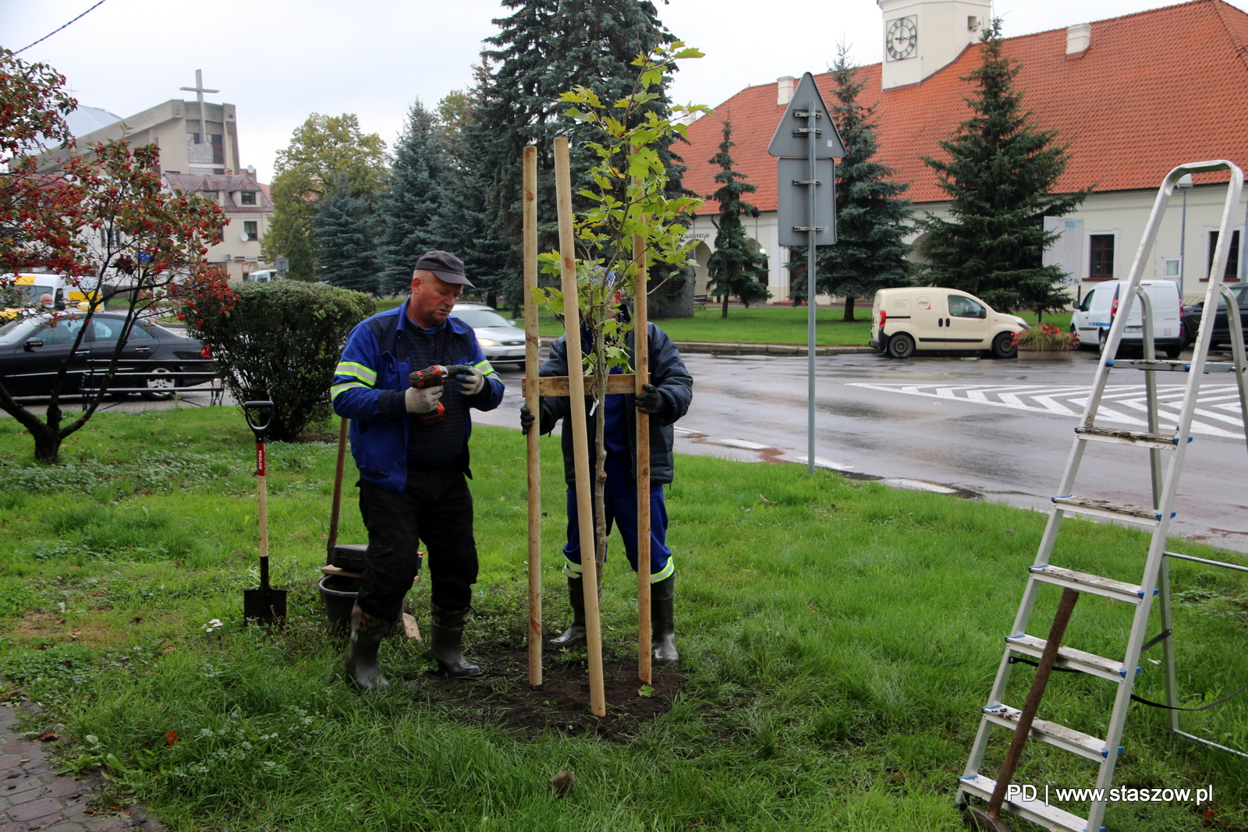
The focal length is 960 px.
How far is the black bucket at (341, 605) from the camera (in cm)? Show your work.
Opposite edges: (339, 575), (339, 635)
Actual size ≈ 29.1 cm
Size in pixels = 635 - 575 = 60 px
Distance = focal length × actual size / size in pixels = 960 × 29.1 / 60 = 465.6 cm
